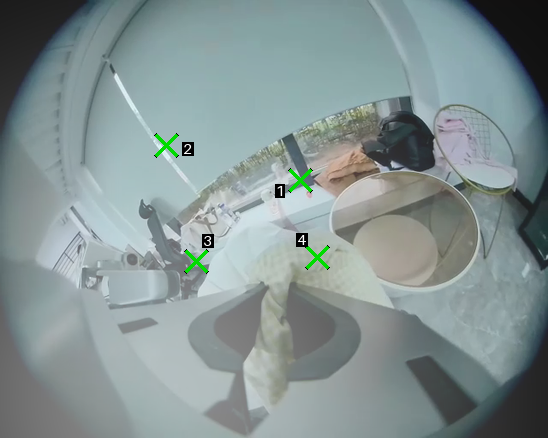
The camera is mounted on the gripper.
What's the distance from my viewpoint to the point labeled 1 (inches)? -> 38.7 in
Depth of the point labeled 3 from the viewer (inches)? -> 56.7 in
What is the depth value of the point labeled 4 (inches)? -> 4.1 in
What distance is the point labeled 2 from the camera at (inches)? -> 28.9 in
